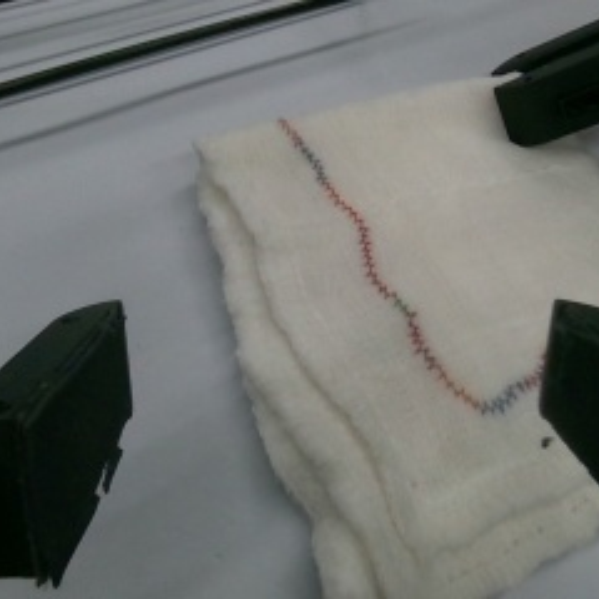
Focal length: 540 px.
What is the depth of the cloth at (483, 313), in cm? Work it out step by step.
Actual size ≈ 14.1 cm
Edges: (396, 98), (576, 544)
Apparent size = √((576 - 396)² + (544 - 98)²) = 481 px
Depth = focal length · actual size / apparent size = 540 · 14.1 / 481 = 15.8 cm
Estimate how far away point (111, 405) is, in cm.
8.3
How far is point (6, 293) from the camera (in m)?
0.149
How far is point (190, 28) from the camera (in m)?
0.222
